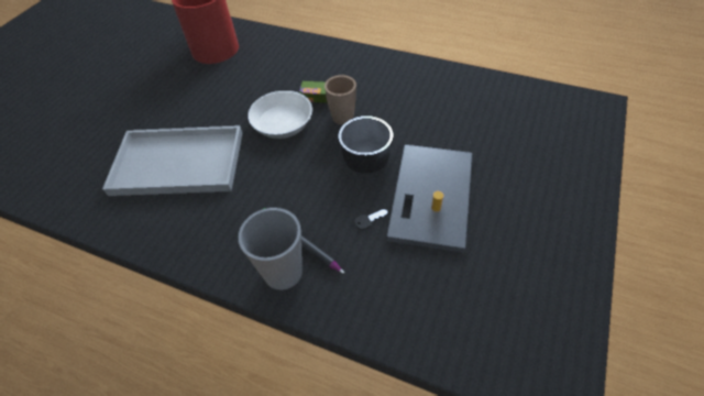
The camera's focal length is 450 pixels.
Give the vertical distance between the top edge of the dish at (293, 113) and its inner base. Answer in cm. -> around 2.0 centimetres
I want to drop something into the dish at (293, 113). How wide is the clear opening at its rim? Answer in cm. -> around 9.8 centimetres
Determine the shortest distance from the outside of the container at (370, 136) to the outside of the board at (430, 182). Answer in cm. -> around 1.9 centimetres
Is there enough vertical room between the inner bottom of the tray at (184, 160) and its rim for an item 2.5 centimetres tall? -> no
